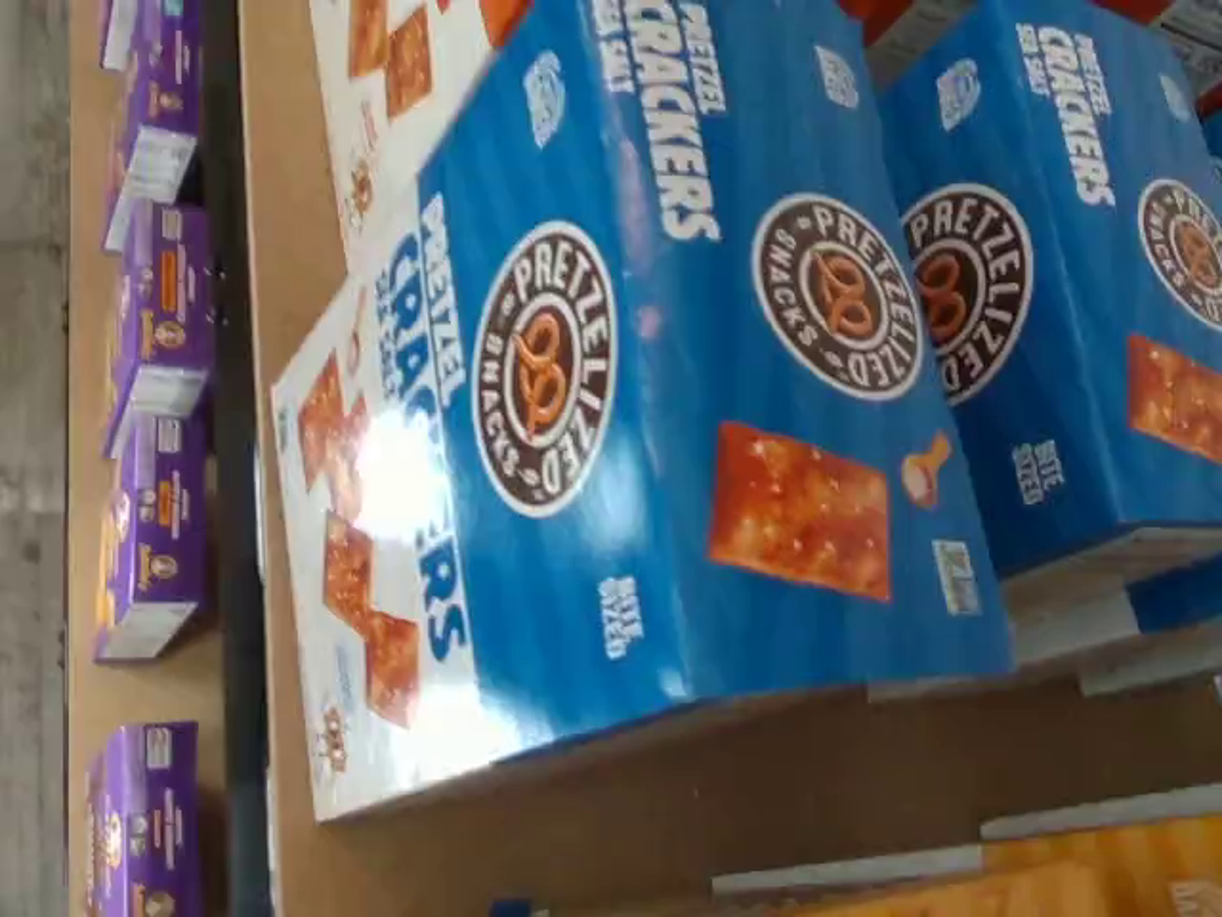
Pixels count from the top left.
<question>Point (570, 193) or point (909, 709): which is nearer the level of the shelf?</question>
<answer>point (909, 709)</answer>
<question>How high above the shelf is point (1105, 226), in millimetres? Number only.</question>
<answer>210</answer>
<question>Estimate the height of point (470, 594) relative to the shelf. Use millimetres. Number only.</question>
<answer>137</answer>
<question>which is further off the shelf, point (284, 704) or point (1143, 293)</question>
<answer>point (1143, 293)</answer>
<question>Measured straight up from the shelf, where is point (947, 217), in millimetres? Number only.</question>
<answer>180</answer>
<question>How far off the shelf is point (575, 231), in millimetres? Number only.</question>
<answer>197</answer>
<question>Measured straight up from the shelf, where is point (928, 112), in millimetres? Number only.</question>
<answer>179</answer>
